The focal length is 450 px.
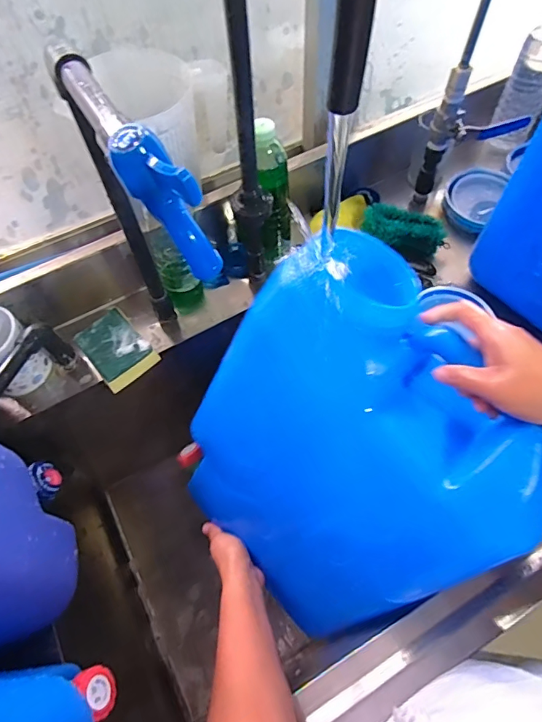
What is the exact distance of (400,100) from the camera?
77.7 centimetres

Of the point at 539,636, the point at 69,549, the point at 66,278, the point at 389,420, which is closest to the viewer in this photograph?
the point at 389,420

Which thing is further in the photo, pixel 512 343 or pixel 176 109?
pixel 176 109

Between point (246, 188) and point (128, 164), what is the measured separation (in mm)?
328

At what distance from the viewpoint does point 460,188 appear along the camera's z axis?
727 mm

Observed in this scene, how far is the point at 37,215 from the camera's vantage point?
0.666 meters

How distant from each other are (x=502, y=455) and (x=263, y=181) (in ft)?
1.400

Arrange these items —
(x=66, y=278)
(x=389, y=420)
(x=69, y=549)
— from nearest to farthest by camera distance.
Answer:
(x=389, y=420) → (x=69, y=549) → (x=66, y=278)

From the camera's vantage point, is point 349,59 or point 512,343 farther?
point 512,343

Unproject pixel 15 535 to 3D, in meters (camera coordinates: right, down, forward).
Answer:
(-0.215, 0.146, 0.376)

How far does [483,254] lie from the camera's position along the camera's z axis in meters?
0.596

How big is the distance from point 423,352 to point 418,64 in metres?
0.600

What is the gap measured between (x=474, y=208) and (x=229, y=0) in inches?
20.02

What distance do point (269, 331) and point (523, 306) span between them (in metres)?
0.377

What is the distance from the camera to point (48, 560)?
1.367 feet

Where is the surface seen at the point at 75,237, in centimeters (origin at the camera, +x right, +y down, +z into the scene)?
(-31.4, -19.8, 71.9)

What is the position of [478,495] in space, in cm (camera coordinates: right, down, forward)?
(16.9, 10.9, 36.4)

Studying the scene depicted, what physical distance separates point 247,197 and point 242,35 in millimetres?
176

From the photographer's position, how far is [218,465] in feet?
1.796

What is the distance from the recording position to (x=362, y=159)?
753mm

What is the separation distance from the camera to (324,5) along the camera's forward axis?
58.5 cm

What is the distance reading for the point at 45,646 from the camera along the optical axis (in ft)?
1.494
